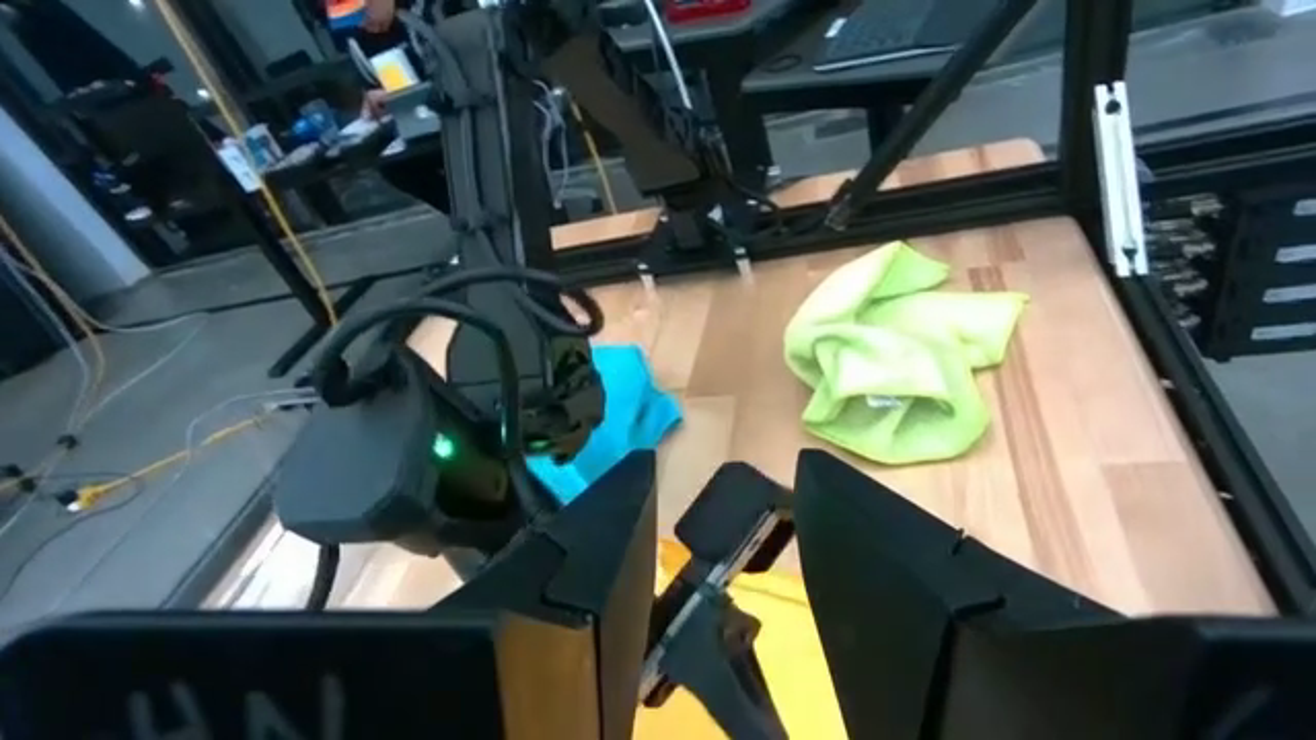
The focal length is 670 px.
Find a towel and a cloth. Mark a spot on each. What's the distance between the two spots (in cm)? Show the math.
Towel: at (642, 412), depth ≈ 52.8 cm
Cloth: at (889, 342), depth ≈ 47.9 cm
Offset in the image plane ≈ 18.7 cm
Depth offset = 52.8 - 47.9 = 4.9 cm
Total distance = √(offset in the image plane² + depth offset²) = √(18.7² + 4.9²) = 19.3 cm
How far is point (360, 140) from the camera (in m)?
2.248
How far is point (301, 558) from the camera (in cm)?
55.3
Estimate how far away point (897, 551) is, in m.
0.071
